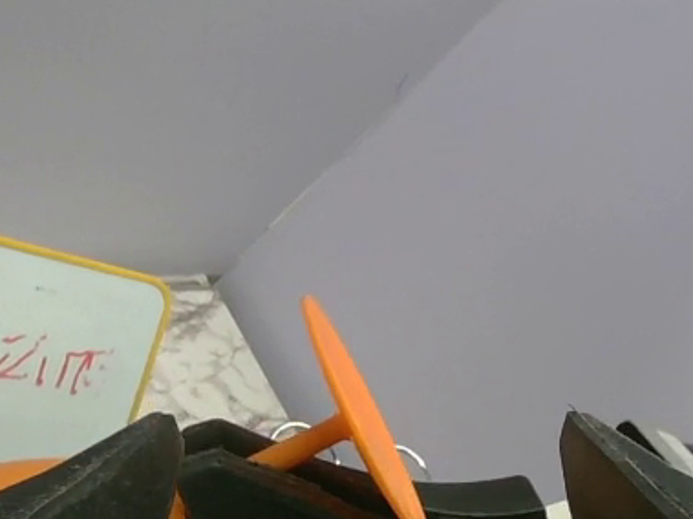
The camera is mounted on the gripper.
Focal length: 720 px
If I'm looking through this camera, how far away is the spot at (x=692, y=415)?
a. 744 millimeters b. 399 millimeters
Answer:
a
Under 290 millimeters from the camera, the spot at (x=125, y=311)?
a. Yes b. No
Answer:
b
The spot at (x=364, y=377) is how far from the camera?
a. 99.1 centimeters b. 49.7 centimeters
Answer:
a
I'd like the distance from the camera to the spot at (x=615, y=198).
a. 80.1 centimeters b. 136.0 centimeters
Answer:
a
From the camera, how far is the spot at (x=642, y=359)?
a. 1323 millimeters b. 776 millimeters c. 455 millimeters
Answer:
b
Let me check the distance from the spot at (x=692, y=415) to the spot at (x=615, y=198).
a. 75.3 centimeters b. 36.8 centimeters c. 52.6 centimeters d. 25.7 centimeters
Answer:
d
